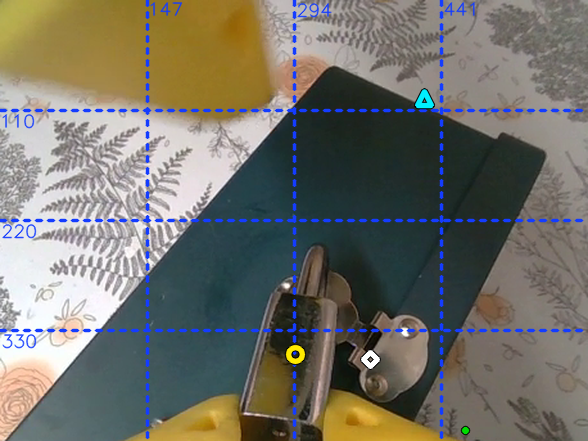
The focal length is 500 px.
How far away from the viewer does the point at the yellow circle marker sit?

0.088 meters

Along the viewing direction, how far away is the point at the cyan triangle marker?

0.331 meters

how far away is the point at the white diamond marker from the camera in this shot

0.115 meters

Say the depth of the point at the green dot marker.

0.233 meters

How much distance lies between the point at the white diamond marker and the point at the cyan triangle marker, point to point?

0.252 meters

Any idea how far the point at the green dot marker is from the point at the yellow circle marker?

0.181 meters

